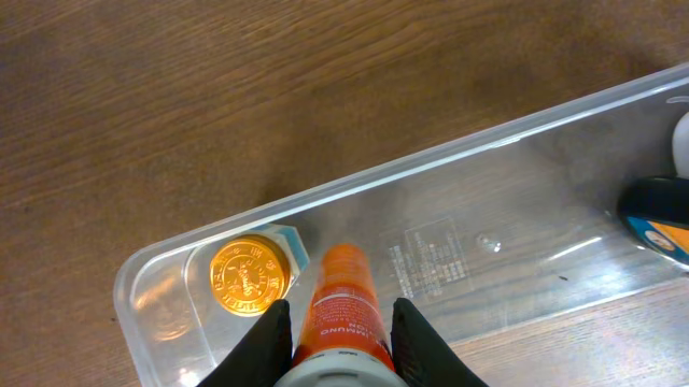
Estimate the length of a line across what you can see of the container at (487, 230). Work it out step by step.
Actual size ≈ 12.2 cm
Edges: (393, 161), (453, 343)
Size in pixels = √((453 − 393)² + (343 − 161)²) = 192 px
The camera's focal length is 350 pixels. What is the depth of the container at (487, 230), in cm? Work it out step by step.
Distance from the camera = focal length × actual size / size in pixels = 350 × 12.2 / 192 = 22.2 cm
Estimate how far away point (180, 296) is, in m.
0.234
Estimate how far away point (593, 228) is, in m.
0.209
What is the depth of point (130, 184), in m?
0.232
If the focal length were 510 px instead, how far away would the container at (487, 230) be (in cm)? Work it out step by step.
Distance from the camera = focal length × actual size / size in pixels = 510 × 12.2 / 192 = 32.4 cm
